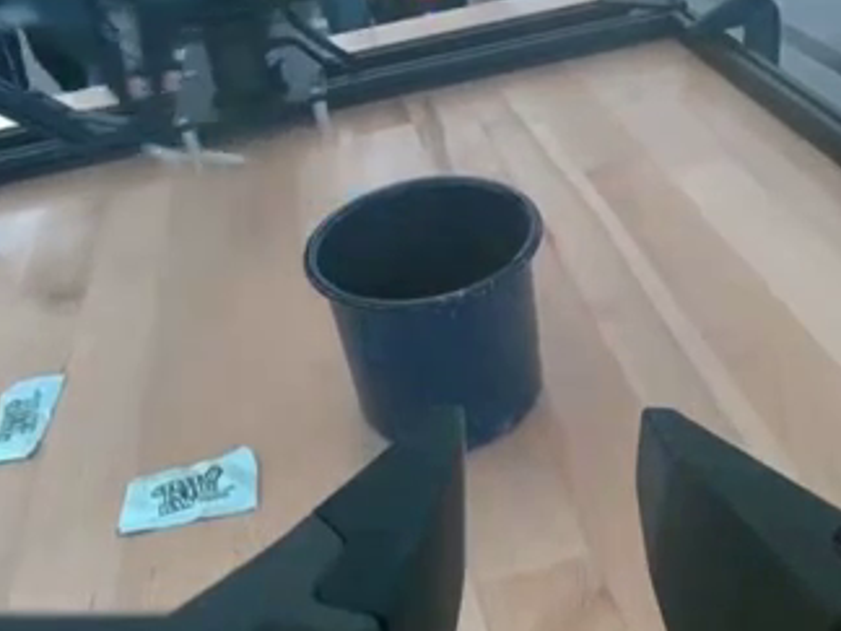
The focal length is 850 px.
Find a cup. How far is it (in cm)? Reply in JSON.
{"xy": [426, 305], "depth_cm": 32.1}
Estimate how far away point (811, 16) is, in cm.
310.5
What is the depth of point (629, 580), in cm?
31.4
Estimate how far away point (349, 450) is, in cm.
38.9
